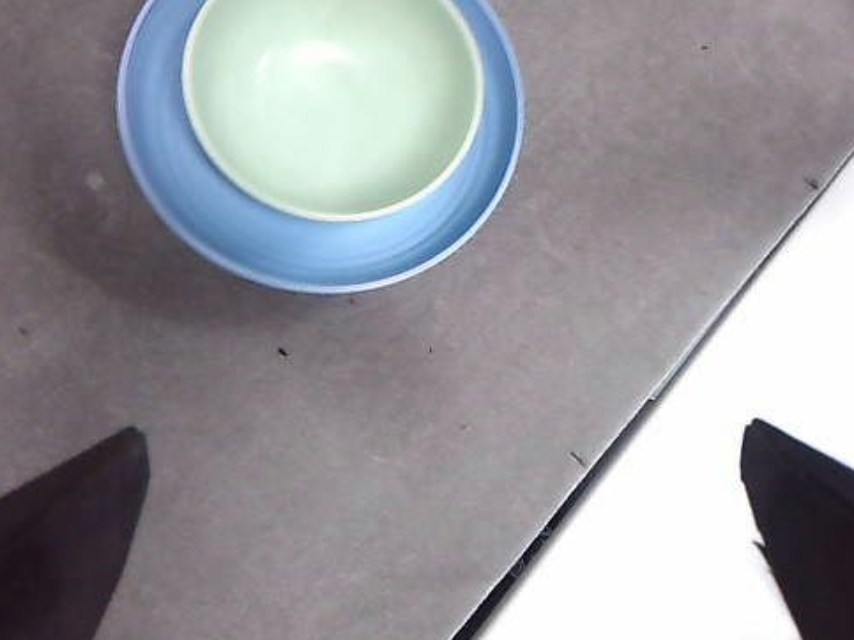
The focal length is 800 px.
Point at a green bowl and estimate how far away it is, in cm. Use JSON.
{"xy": [335, 66], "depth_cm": 43.3}
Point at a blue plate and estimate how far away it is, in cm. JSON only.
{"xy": [276, 248], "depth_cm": 38.5}
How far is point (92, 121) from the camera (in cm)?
43.5
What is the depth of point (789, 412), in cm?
42.4
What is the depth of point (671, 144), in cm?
47.2
